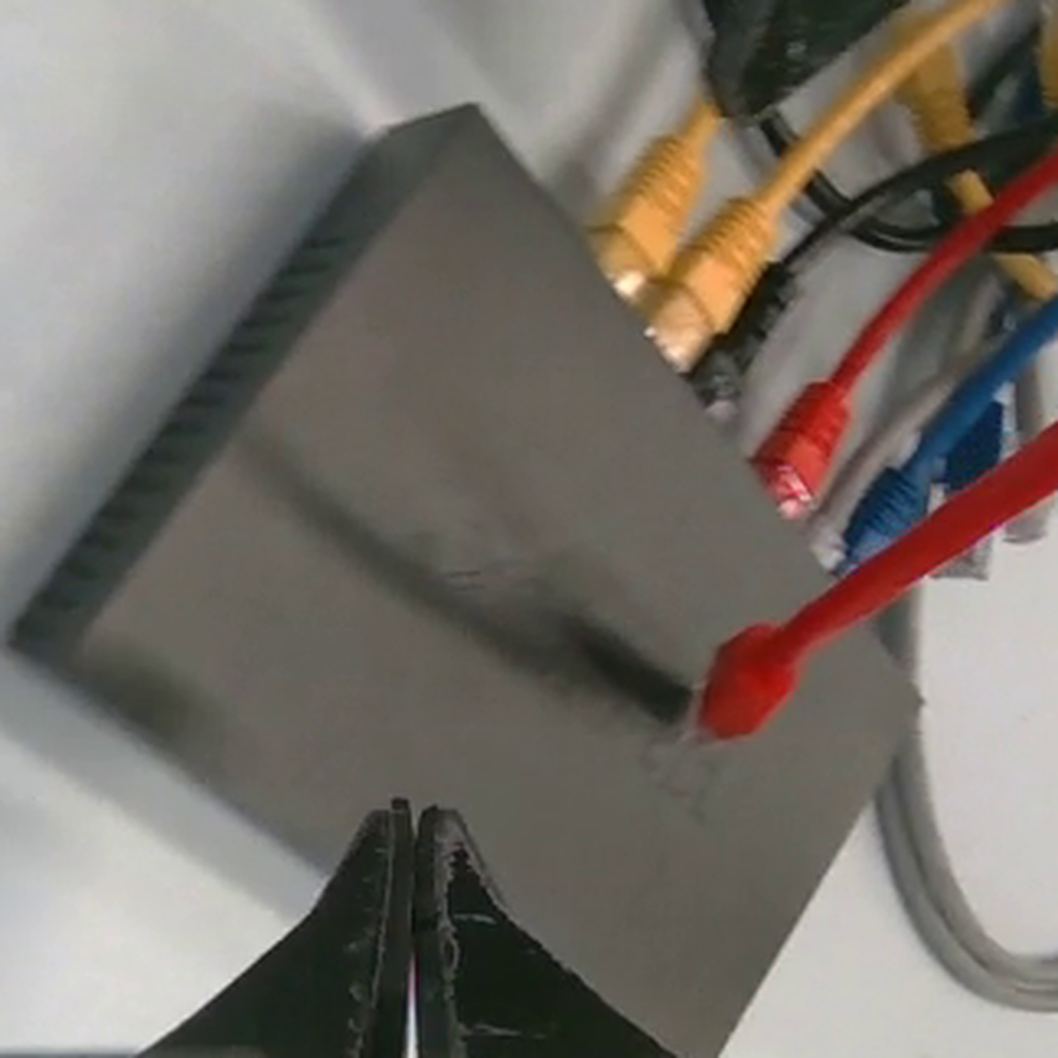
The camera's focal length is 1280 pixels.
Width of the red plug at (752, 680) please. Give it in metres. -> approx. 0.014 metres
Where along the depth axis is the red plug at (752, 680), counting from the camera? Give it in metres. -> approx. 0.203 metres
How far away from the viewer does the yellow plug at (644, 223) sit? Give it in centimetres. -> approx. 21.3 centimetres
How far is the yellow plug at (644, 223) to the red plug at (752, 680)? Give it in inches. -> approx. 3.1 inches
